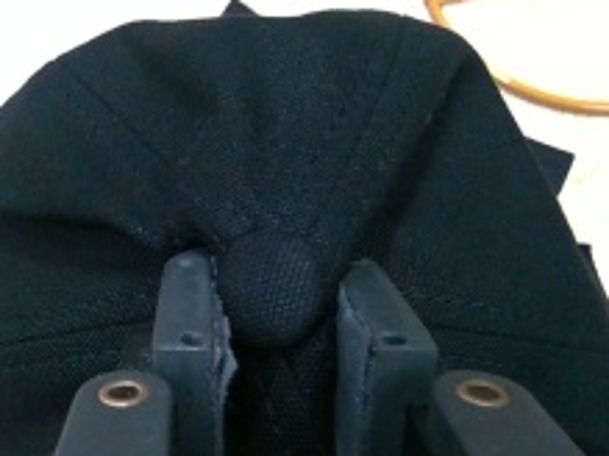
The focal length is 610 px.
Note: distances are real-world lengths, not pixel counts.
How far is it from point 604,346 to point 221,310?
8.0 centimetres

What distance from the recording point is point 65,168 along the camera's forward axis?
0.409ft

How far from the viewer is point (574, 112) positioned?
299mm

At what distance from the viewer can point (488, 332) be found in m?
0.117

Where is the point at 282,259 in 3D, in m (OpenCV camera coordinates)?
(-0.004, 0.005, 0.097)

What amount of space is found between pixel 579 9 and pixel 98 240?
28.2cm

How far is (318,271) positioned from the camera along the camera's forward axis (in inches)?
3.82

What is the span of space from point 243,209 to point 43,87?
0.224 feet

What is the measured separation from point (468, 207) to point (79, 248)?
0.273ft

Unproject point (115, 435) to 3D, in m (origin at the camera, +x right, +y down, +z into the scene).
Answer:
(-0.020, 0.022, 0.062)

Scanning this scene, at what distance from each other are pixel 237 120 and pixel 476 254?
0.182 feet

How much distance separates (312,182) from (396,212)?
0.022 m

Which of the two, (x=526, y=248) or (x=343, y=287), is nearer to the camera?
(x=343, y=287)

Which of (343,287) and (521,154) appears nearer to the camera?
(343,287)

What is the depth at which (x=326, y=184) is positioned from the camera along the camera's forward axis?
0.111 m

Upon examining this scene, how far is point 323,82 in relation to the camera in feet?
0.429

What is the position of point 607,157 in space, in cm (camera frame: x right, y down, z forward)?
(13.1, -3.0, 29.2)

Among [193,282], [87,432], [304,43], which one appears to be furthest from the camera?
[304,43]

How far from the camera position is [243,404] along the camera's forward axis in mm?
97

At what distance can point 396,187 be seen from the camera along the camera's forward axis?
0.123 m

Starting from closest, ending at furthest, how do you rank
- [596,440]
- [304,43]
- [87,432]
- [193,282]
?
[87,432], [193,282], [596,440], [304,43]

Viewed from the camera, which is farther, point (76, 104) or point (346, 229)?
point (76, 104)

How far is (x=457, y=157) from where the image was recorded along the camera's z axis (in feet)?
0.476
